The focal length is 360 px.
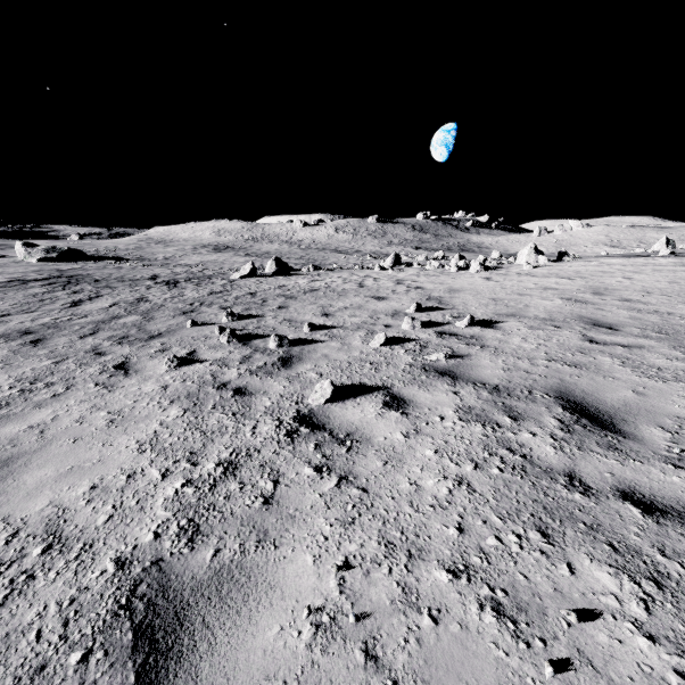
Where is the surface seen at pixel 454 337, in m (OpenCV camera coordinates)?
(2.08, -0.09, 6.77)

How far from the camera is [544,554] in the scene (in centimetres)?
211

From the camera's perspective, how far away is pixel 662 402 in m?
3.87

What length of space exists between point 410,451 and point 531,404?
166 cm

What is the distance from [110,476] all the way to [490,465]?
10.4 ft

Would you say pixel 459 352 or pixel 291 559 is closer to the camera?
pixel 291 559

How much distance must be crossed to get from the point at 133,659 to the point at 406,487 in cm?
185

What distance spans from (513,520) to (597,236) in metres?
89.9

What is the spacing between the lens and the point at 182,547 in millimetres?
2279

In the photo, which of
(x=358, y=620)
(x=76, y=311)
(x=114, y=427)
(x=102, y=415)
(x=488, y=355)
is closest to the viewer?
(x=358, y=620)

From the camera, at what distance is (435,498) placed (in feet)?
8.53

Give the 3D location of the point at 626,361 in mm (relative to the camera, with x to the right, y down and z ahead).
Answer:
(3938, 262, 5060)

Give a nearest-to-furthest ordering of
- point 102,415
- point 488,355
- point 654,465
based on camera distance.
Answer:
point 654,465, point 102,415, point 488,355

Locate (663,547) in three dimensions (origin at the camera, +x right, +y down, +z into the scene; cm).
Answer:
(188, 120, 212)

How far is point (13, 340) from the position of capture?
8.59 m

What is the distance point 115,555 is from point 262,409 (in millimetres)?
2101

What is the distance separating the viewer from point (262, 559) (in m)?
2.17

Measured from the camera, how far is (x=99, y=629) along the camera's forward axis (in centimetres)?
180

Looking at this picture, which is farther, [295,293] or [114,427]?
[295,293]

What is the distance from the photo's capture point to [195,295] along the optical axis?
16.3 m

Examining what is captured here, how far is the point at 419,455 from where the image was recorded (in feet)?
10.3

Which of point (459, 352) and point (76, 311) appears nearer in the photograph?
point (459, 352)

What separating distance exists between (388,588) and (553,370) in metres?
4.03
